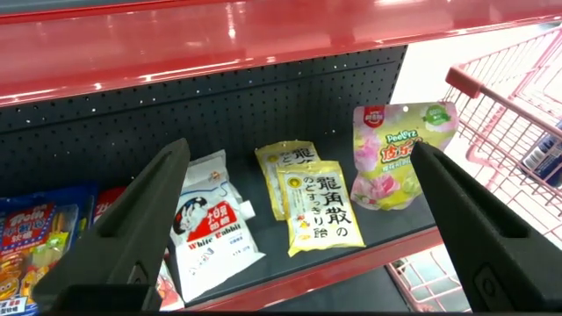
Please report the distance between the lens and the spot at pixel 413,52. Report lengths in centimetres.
61.9 centimetres.

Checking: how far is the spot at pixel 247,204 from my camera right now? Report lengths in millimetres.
519 millimetres.

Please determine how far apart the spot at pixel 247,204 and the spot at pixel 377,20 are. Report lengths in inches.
15.7 inches.

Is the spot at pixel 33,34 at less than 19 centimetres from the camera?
Yes.

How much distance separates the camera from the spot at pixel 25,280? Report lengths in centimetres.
42.3 centimetres.

